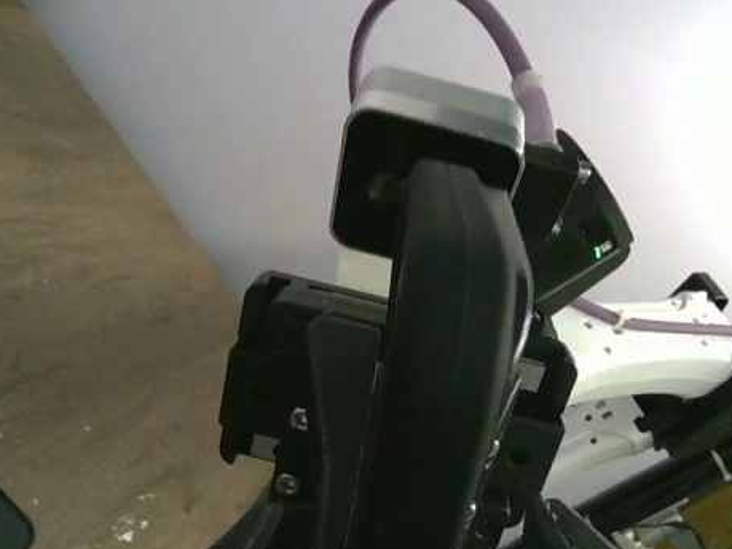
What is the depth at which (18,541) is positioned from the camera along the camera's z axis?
365 millimetres

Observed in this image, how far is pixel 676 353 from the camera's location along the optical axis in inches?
14.67

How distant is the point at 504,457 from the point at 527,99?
10.8 centimetres

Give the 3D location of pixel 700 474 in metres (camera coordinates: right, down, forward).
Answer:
(0.437, 0.261, 0.771)

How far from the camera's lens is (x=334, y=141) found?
0.820 m

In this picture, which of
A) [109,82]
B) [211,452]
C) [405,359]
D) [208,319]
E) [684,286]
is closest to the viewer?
[405,359]

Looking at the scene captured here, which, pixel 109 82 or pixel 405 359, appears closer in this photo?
pixel 405 359

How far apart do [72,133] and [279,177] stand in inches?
9.65

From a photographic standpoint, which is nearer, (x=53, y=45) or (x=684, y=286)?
(x=684, y=286)

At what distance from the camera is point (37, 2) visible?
2.843 feet

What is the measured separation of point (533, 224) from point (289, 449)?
92 millimetres

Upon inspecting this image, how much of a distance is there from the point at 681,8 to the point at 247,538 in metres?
0.830

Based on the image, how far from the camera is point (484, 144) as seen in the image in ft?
0.455

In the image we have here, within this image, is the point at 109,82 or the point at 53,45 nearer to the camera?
the point at 53,45

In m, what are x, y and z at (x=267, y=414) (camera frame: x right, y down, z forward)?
(-0.031, 0.043, 0.194)

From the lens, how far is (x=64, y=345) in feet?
1.677

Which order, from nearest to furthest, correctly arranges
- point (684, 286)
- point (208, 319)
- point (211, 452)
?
1. point (684, 286)
2. point (211, 452)
3. point (208, 319)

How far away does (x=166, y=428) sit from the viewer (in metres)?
0.551

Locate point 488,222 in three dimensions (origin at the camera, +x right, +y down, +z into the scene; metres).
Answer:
(0.015, -0.006, 0.077)

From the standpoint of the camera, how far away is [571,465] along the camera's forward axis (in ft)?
1.587

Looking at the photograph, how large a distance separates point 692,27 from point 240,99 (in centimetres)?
56.2

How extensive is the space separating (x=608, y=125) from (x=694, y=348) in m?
0.448

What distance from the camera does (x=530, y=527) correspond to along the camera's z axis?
0.080 metres
